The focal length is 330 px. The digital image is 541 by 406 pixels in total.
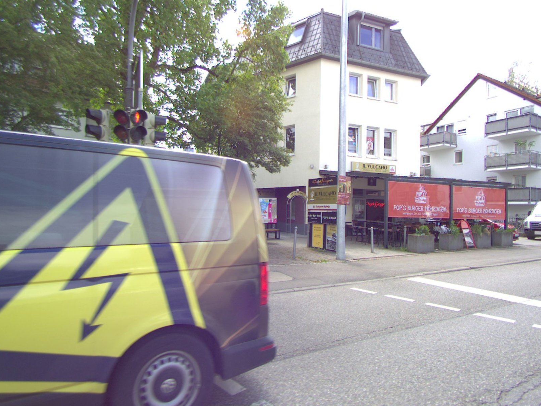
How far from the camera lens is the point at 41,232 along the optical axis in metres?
1.80

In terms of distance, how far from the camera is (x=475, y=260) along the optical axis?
10.3 meters

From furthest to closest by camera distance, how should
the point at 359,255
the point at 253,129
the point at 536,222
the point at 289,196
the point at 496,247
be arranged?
the point at 536,222 > the point at 496,247 > the point at 253,129 > the point at 359,255 > the point at 289,196

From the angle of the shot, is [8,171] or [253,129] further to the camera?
[253,129]

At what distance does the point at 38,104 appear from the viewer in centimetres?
545

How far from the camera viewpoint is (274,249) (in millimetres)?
2626

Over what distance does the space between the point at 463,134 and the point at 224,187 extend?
34845mm

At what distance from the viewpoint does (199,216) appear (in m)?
2.35

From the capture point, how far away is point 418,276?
7872 millimetres

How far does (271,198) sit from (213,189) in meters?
0.51

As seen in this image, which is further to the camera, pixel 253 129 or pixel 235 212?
pixel 253 129

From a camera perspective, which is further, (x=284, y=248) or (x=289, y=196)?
(x=289, y=196)

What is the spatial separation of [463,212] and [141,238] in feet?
52.4

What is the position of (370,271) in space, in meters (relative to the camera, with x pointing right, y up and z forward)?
(2.39, -1.58, 8.10)

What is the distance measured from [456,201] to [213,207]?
49.3 ft

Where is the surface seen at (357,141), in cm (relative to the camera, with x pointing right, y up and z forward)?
(490, 334, 1917)

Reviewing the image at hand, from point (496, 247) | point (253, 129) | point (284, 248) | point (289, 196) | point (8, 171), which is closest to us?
point (8, 171)

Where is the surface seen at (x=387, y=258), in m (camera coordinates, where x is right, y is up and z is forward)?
(3.45, -1.58, 9.99)

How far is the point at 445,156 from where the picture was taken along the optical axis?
109 ft

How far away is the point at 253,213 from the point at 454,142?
34863 millimetres

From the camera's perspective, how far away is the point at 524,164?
85.4 feet

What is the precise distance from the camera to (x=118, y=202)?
2063mm

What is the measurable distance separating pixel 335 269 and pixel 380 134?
44.2 feet
